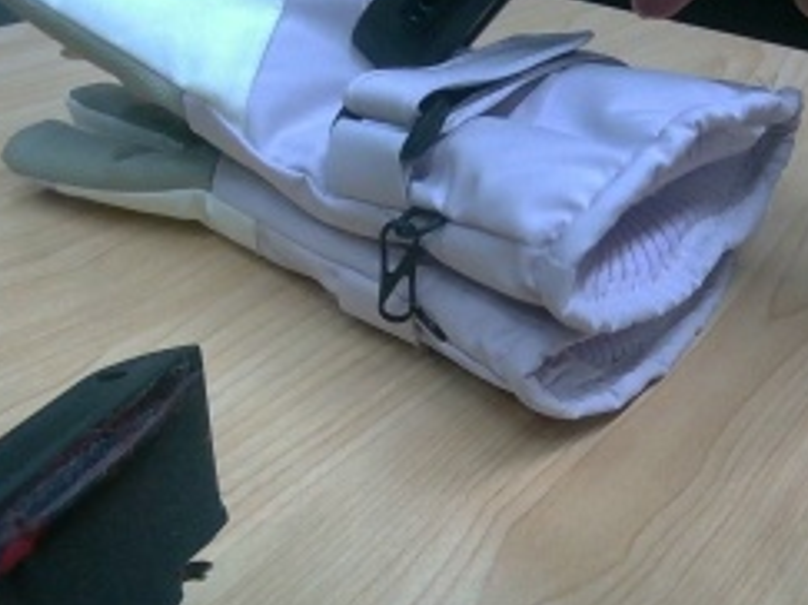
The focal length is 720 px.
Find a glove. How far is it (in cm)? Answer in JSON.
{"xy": [580, 167], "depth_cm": 15.3}
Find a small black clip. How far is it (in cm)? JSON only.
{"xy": [404, 231], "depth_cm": 17.0}
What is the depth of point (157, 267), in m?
0.229
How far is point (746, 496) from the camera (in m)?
0.159
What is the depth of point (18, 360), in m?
0.195
